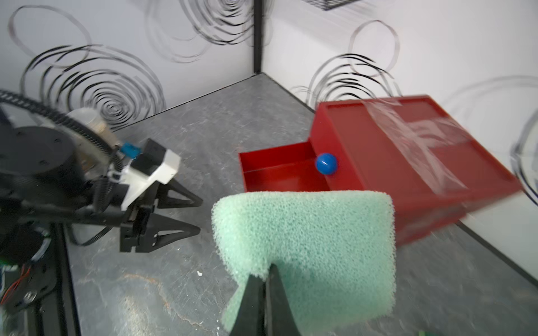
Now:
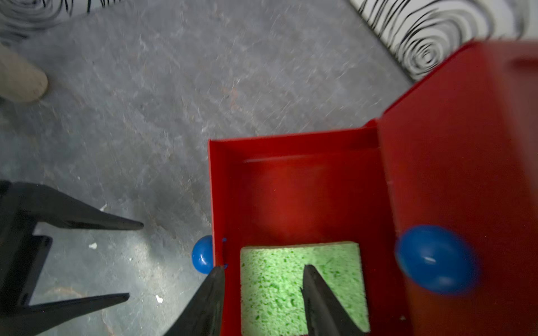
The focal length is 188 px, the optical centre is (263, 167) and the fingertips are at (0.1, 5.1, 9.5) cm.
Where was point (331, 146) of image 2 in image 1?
[295, 157]
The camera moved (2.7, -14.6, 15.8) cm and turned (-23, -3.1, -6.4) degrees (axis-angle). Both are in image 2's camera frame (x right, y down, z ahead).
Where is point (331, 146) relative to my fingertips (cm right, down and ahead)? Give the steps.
In image 1: (295, 157)
Lens distortion: small
Corrected for the turn = (295, 157) rotated by (23, 3.1, 6.4) degrees = (315, 80)
Disparity in y = 80 - 146 = -66 px
Pixels from centre = 80 - 167 = -87 px
Depth = (focal length * move down - pixels from centre * move ahead) / disparity = (188 * (-14.6) - (-87) * 15.8) / (-66) = (-2744.8 - (-1374.6)) / (-66) = -1370.2 / (-66) = 20.8 cm
Right of the camera ~ 7.5 cm
Down from the camera ~ -2.1 cm
From the fingertips = (right, down, depth) - fingertips = (7.5, -2.1, 20.8) - (0.1, 5.1, 9.5) = (7.4, -7.2, 11.3) cm
Is that point where the fingertips would close? no
